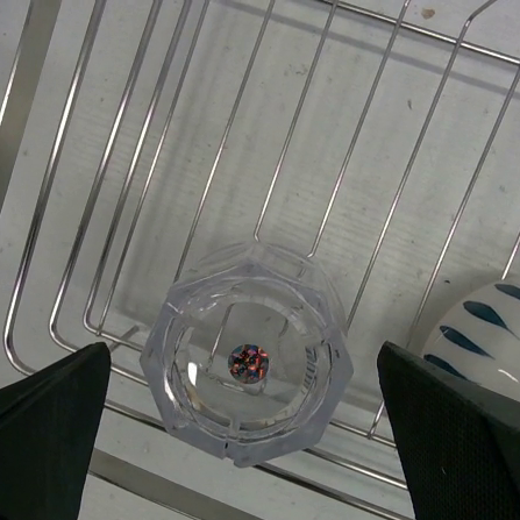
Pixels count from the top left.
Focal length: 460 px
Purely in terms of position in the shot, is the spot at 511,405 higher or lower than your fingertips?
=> lower
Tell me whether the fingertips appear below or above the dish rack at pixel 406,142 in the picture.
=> below
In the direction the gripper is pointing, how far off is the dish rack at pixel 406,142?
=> 132 millimetres
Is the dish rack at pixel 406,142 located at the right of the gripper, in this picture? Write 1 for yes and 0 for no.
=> 1
